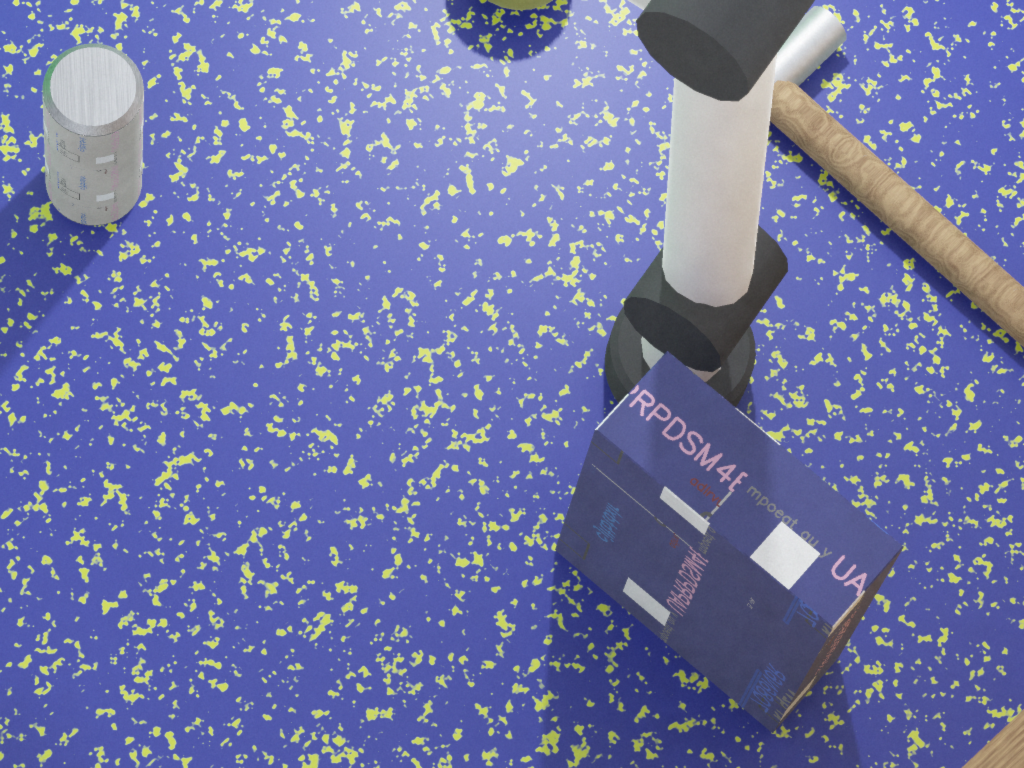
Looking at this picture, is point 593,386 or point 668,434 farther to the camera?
point 593,386

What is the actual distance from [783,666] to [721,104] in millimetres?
342

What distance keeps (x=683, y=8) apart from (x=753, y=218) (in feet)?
0.763

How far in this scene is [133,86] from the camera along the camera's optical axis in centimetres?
220.6

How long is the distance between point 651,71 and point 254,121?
0.228m

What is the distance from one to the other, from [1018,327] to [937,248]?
63mm

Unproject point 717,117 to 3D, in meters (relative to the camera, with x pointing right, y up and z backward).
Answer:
(0.097, 0.125, -1.979)

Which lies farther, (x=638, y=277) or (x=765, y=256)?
(x=638, y=277)

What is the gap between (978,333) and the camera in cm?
234.8

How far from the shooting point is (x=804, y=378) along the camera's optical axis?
2.329 meters

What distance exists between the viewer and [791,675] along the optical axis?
2166 millimetres

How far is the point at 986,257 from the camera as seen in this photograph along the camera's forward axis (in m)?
2.339

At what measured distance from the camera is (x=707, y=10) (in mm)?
1888

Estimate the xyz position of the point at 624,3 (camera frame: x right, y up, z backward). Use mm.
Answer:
(64, 217, -2397)

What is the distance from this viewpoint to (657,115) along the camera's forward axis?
2375 millimetres

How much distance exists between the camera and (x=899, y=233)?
92.48 inches
